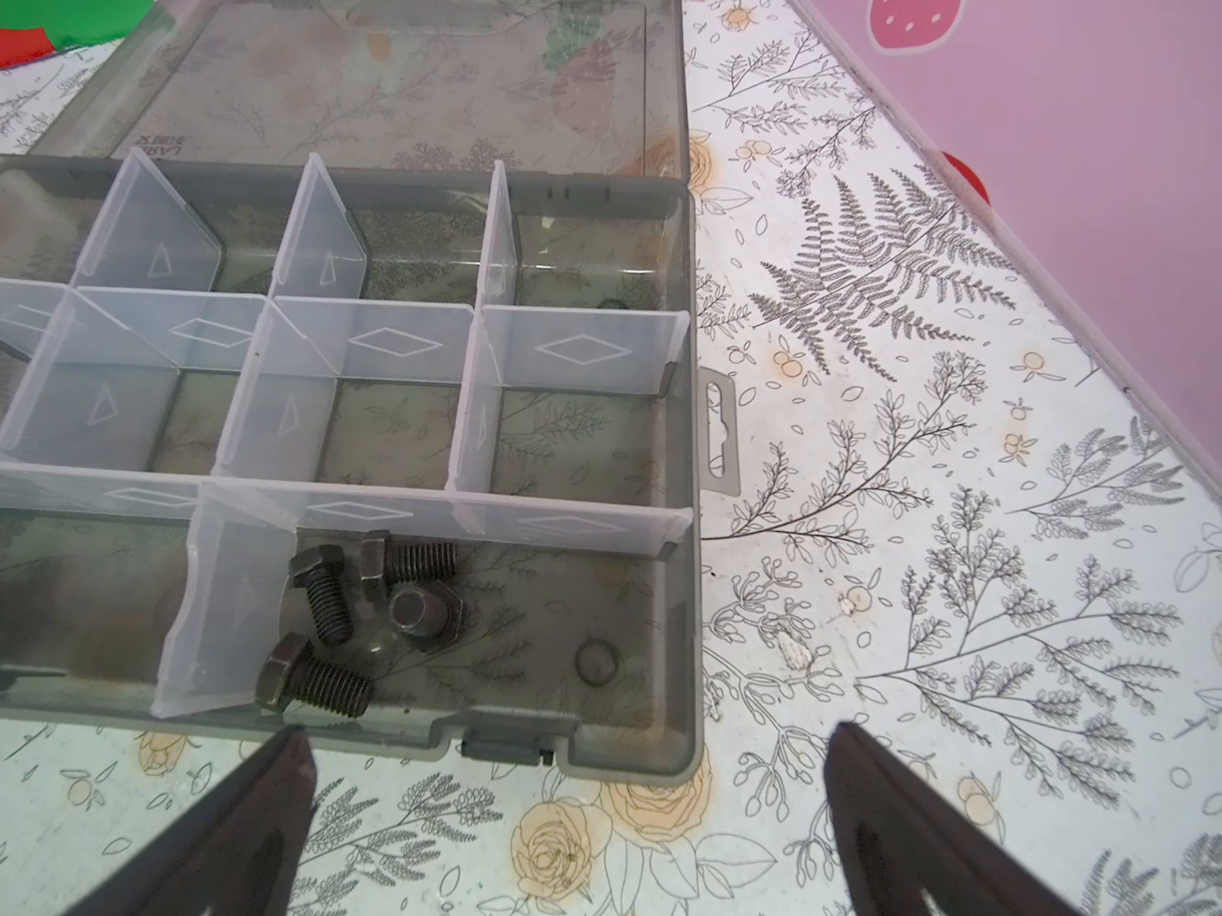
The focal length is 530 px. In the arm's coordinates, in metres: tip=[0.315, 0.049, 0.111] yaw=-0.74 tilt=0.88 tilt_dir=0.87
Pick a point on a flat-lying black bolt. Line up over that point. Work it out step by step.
Flat-lying black bolt: at (305, 679)
Spot straight below the gripper: (580, 744)
Gap right in the picture ≈ -0.093 m
Gap up in the picture ≈ 0.016 m
Picture right, in the arm's axes = (cos(yaw), sin(yaw)) = (cos(-0.74), sin(-0.74)) = (0.738, -0.674)
Picture up, in the arm's axes = (-sin(yaw), cos(yaw)) = (0.674, 0.738)
Move = gap right · picture right + gap up · picture up = -0.093 · (0.738, -0.674) + 0.016 · (0.674, 0.738) = (-0.058, 0.074) m
Goal = tip + move = (0.315, 0.049) + (-0.058, 0.074) = (0.257, 0.123) m
Length of the move = √((-0.058)² + 0.074²) = 0.094 m
Lined up to begin with (within 0.02 m)? 0.094 ≥ 0.02, so no
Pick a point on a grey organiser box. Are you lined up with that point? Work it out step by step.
Grey organiser box: at (289, 357)
Spot straight below the gripper: (580, 744)
Gap right in the picture ≈ -0.109 m
Gap up in the picture ≈ 0.118 m
Picture right, in the arm's axes = (cos(yaw), sin(yaw)) = (cos(-0.74), sin(-0.74)) = (0.738, -0.674)
Picture up, in the arm's axes = (-sin(yaw), cos(yaw)) = (0.674, 0.738)
Move = gap right · picture right + gap up · picture up = -0.109 · (0.738, -0.674) + 0.118 · (0.674, 0.738) = (-0.001, 0.161) m
Goal = tip + move = (0.315, 0.049) + (-0.001, 0.161) = (0.314, 0.210) m
Length of the move = √((-0.001)² + 0.161²) = 0.161 m
Lined up (within 0.02 m)? 0.161 ≥ 0.02, so no
